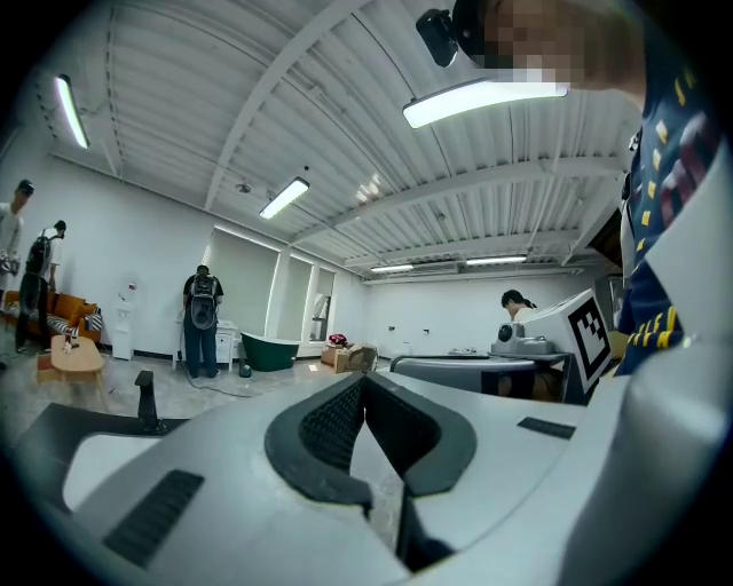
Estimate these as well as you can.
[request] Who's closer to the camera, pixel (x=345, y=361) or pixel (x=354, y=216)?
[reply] Pixel (x=354, y=216).
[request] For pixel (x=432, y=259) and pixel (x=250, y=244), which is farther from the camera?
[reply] Pixel (x=432, y=259).
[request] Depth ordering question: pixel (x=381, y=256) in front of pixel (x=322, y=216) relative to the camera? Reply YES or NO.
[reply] NO.
